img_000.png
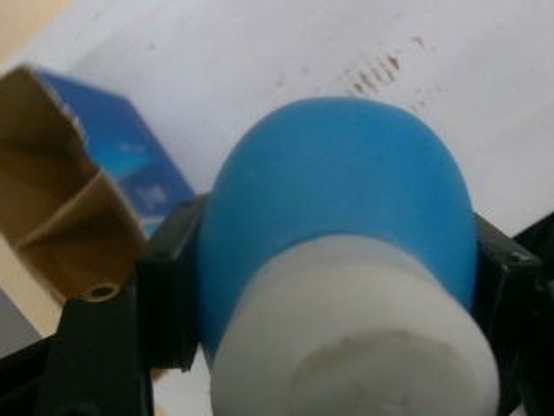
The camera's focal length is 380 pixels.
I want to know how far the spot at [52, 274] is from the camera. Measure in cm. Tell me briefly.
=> Looks like 30.9 cm.
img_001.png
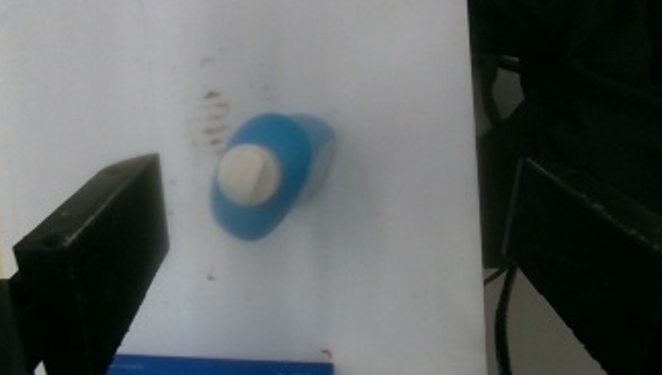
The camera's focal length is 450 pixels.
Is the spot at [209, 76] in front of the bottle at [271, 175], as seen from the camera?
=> No
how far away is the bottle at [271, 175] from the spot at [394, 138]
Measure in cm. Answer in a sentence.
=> My estimate is 20.3 cm.
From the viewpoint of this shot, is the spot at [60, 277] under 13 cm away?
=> Yes
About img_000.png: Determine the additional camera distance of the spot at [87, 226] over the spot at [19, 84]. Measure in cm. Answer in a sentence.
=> It's 6.3 cm farther away.
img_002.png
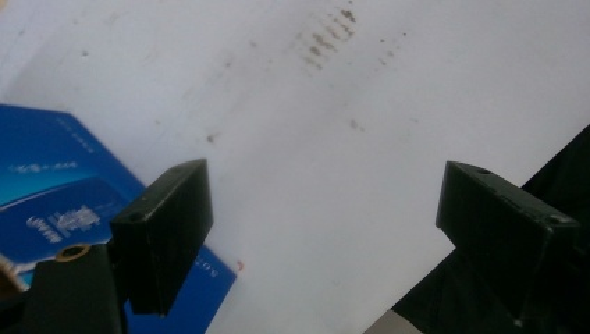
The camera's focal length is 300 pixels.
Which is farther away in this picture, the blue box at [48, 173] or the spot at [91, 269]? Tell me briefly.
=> The blue box at [48, 173].
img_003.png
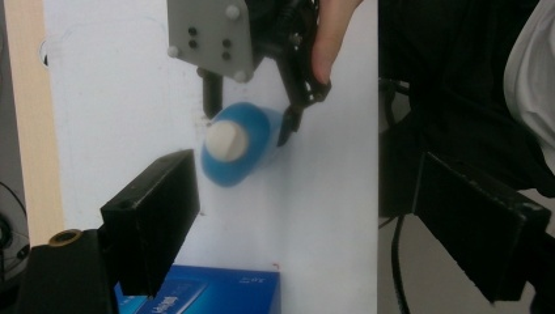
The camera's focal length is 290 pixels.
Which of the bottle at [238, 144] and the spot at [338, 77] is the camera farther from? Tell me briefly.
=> Probably the spot at [338, 77].
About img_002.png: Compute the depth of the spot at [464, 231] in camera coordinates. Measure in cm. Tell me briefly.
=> Estimated at 9.1 cm.
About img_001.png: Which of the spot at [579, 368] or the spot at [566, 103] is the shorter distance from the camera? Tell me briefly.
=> The spot at [566, 103], by the look of it.
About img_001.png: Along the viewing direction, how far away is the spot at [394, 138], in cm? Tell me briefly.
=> Looks like 41.0 cm.
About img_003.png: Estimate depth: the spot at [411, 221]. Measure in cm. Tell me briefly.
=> Roughly 100.4 cm from the viewpoint.
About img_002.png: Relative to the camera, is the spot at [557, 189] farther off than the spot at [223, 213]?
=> Yes
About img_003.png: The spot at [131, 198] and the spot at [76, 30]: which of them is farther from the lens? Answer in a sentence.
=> I think the spot at [76, 30].
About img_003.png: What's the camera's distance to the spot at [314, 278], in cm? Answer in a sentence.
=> The spot at [314, 278] sits about 41.8 cm away.
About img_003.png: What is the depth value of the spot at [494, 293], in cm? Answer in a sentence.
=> It's roughly 7.0 cm from the lens.
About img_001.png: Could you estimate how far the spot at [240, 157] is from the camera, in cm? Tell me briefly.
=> 22.7 cm.
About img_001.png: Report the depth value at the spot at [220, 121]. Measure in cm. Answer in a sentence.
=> The camera is 42.3 cm from the spot at [220, 121].
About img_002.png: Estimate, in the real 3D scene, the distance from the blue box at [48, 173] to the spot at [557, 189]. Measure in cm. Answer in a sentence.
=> The distance is about 56.6 cm.
